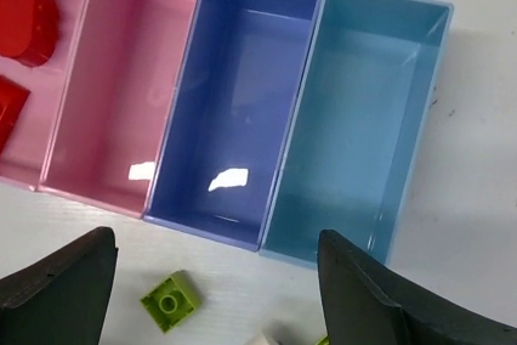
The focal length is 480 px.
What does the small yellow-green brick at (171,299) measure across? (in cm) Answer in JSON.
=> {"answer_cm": 3.7}
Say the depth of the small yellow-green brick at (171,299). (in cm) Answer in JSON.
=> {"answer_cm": 35.4}
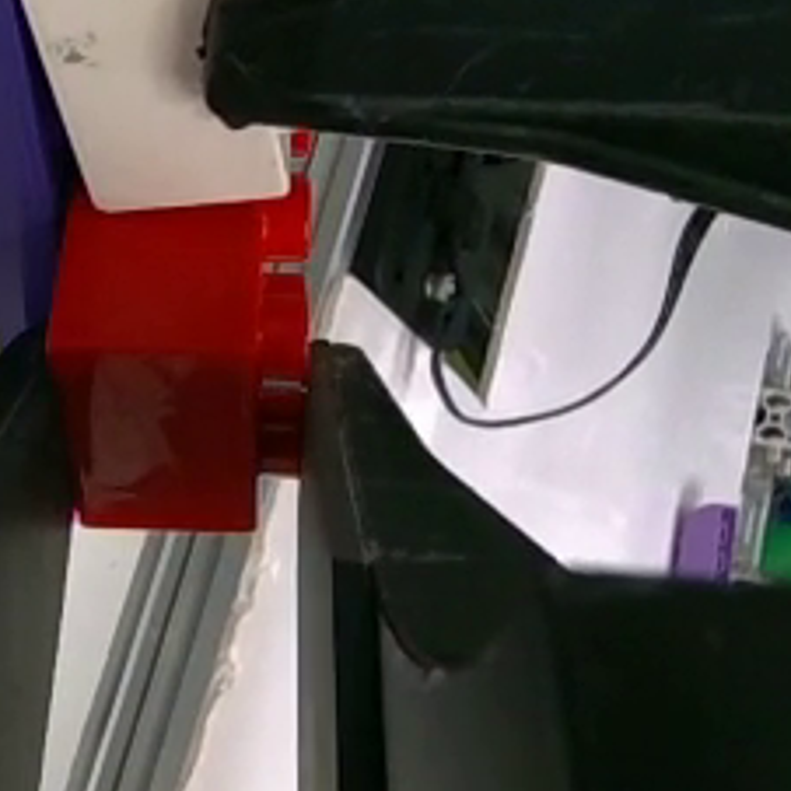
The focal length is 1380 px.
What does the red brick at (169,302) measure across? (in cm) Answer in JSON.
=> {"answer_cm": 2.4}
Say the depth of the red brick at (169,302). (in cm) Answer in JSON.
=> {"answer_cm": 12.8}
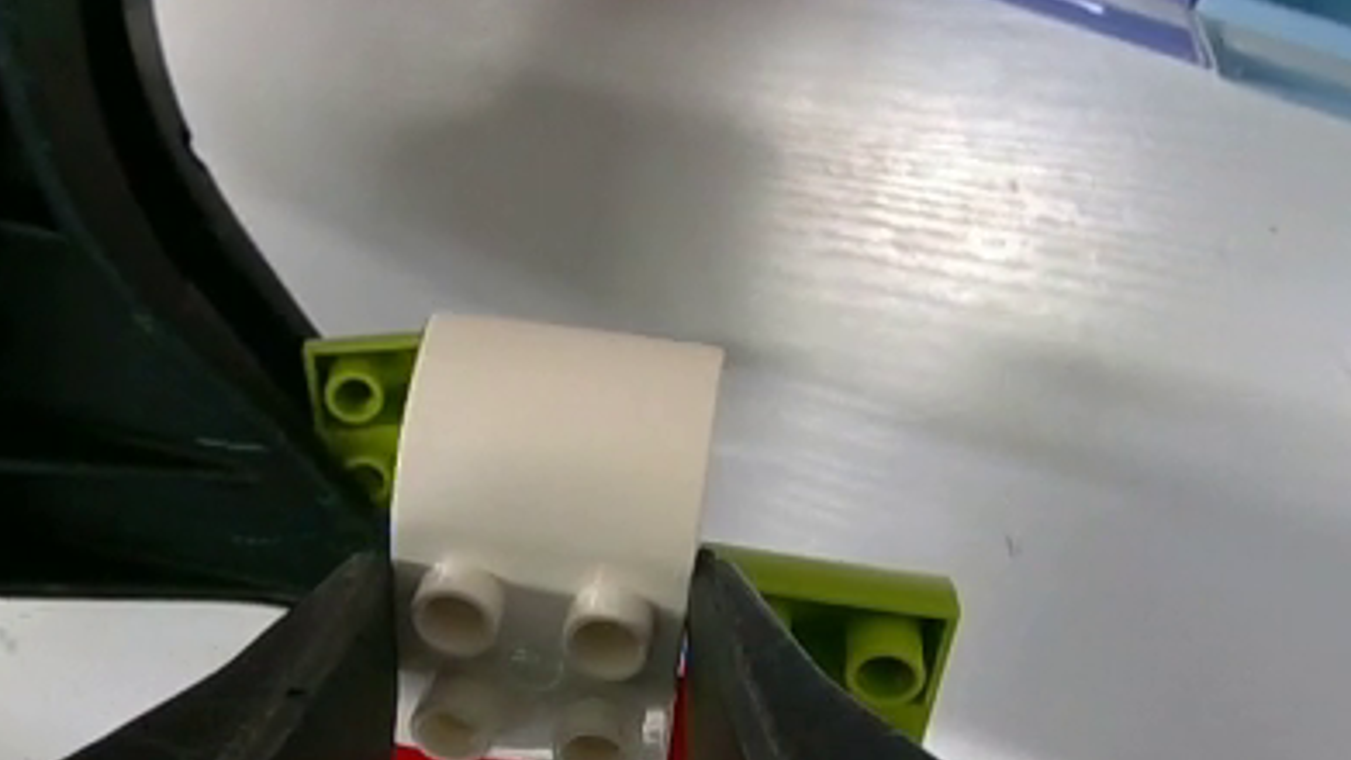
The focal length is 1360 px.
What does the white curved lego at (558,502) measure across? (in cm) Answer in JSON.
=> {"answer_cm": 3.1}
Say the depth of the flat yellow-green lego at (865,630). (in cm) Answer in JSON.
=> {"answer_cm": 16.6}
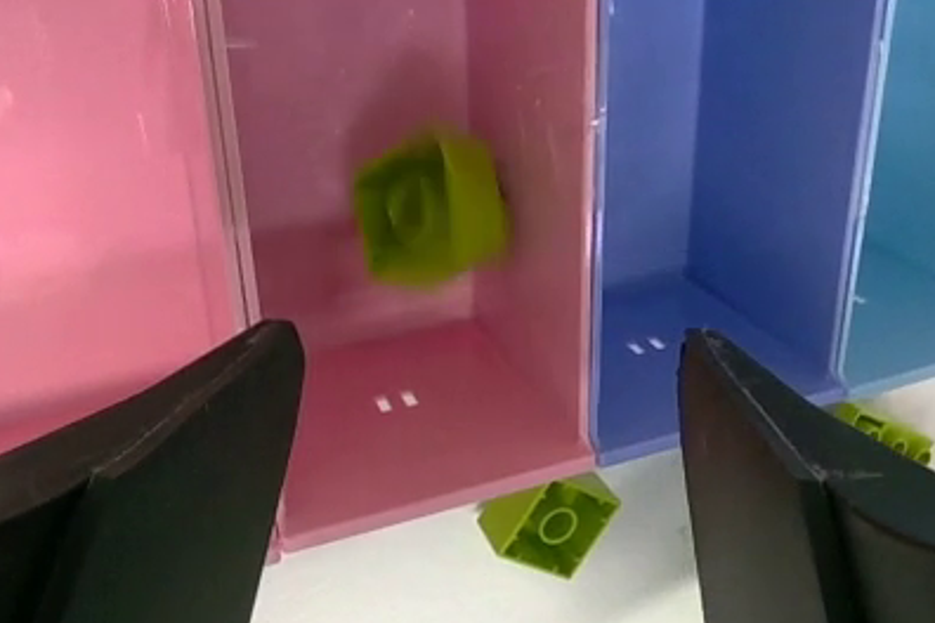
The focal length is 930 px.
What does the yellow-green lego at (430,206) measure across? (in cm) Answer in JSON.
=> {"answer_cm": 4.1}
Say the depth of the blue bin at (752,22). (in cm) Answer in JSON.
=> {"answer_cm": 25.3}
